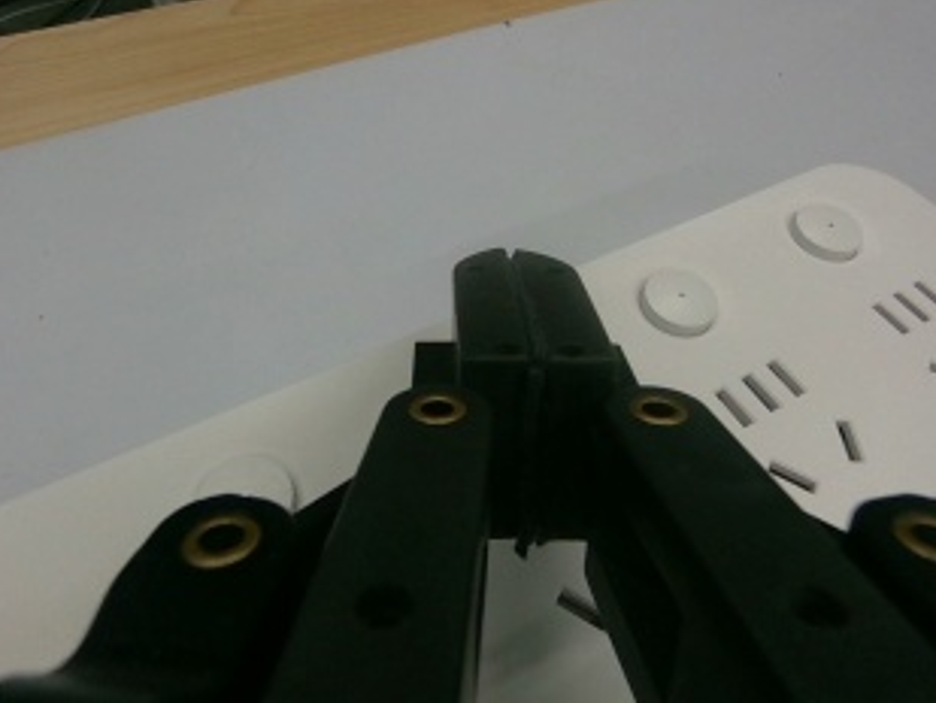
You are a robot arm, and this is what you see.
Cutting the photo along a vertical line between the round button near (680, 301) and the white plastic power strip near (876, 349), which half, right or left, would the round button near (680, 301) end up in?

left

If the photo were rotated 180 degrees, which side of the white plastic power strip would the round button near (680, 301) be on, right or left?

right

